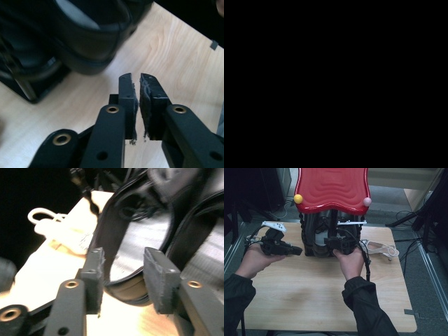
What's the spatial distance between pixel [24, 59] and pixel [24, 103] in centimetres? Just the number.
11.8

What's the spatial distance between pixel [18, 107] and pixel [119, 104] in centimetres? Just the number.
26.3

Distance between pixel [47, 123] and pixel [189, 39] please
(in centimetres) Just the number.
47.5

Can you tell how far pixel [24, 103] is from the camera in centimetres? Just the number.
28.5

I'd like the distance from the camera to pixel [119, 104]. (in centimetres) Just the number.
8.2

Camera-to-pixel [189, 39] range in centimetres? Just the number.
48.4

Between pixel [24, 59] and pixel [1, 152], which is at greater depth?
pixel [1, 152]

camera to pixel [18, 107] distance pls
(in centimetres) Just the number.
28.1

